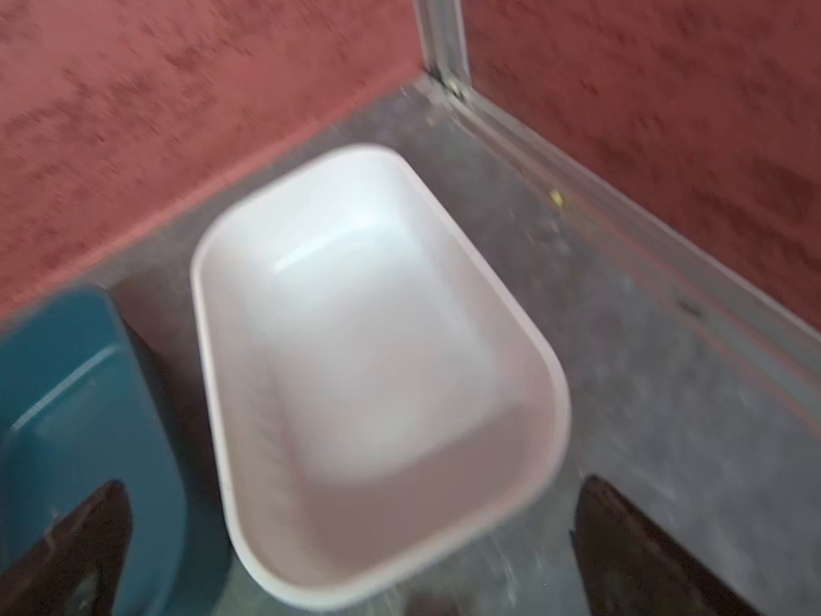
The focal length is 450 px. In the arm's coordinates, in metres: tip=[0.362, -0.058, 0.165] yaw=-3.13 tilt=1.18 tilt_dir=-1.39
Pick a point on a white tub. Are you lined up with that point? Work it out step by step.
White tub: at (386, 389)
Where the gripper would land if lowered straight down: (468, 582)
Gap right in the image ~ -0.034 m
Gap up in the image ~ 0.094 m
Image right, in the arm's axes = (cos(yaw), sin(yaw)) = (cos(-3.13), sin(-3.13)) = (-1.000, -0.012)
Image up, in the arm's axes = (-sin(yaw), cos(yaw)) = (0.012, -1.000)
Move = gap right * image right + gap up * image up = -0.034 * (-1.000, -0.012) + 0.094 * (0.012, -1.000) = (0.035, -0.094) m
Target = tip + move = (0.362, -0.058) + (0.035, -0.094) = (0.397, -0.152) m
Length of the move = sqrt(0.035**2 + (-0.094)**2) = 0.100 m
Lined up (within 0.02 m)? 0.100 >= 0.02, so no
